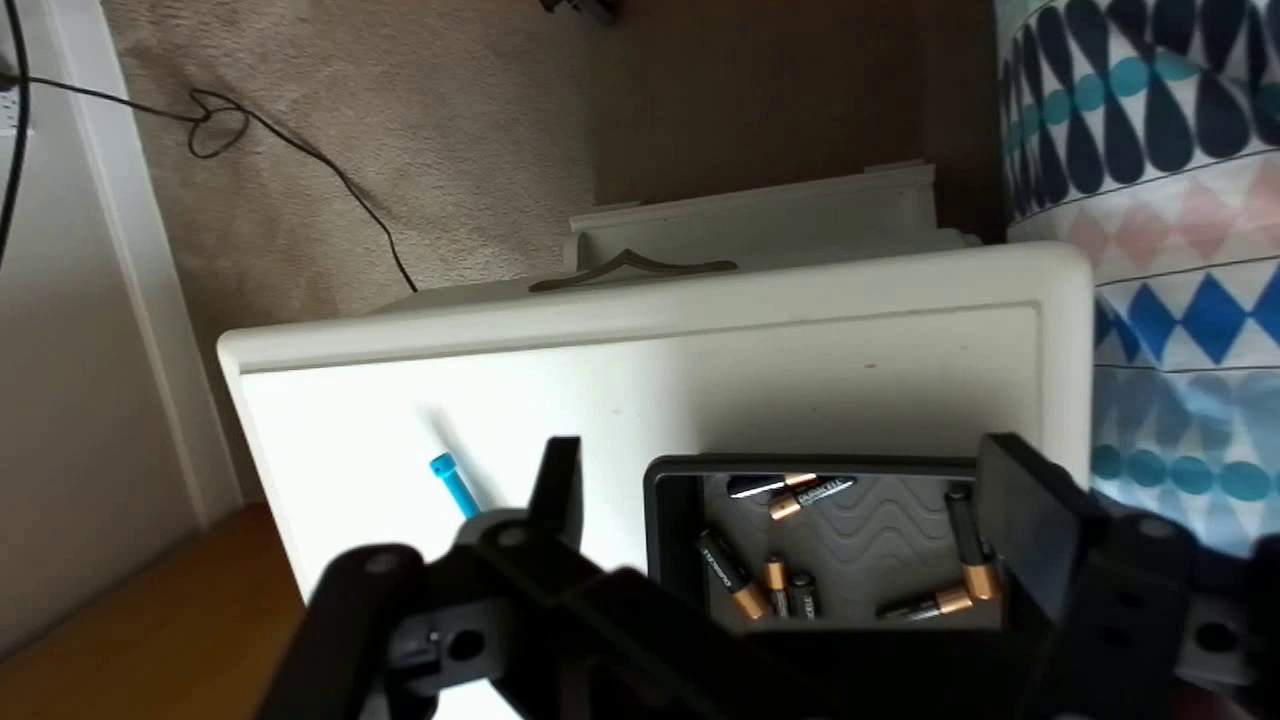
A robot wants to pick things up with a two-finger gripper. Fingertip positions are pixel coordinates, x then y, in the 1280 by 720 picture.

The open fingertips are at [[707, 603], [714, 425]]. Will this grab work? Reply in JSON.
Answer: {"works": true}

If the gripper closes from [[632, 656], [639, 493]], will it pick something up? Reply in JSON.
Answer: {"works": false, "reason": "slips"}

